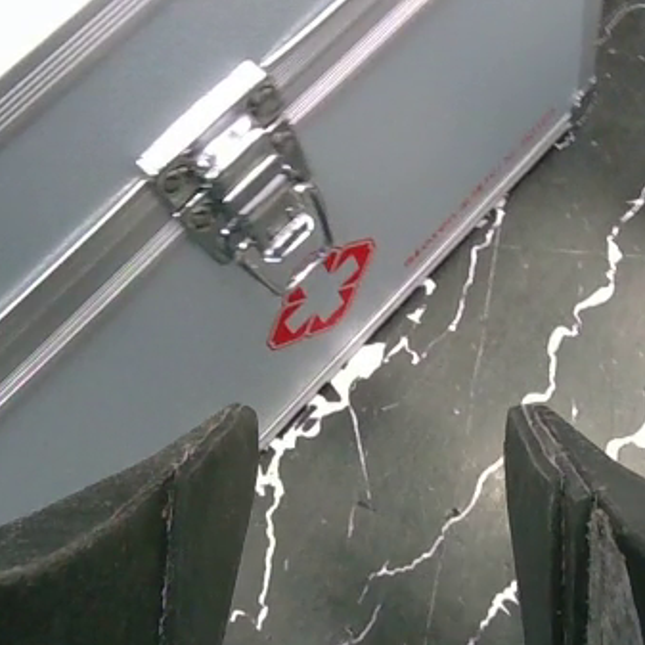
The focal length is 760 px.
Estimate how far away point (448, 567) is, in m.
0.224
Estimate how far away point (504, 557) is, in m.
0.223
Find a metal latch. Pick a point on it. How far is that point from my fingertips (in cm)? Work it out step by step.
Where the fingertips would meet: pixel (379, 417), depth ≈ 14.9 cm
Metal latch: pixel (224, 167), depth ≈ 13.5 cm
Ahead = object depth − fingertip depth = 13.5 − 14.9 = -1.4 cm
Right of the fingertips ≈ -2.7 cm
Down from the fingertips ≈ -4.6 cm
Straight-line distance = √(ahead² + right² + down²) = √((-1.4)² + (-2.7)² + (-4.6)²) = 5.5 cm
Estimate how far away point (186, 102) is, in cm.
12.9
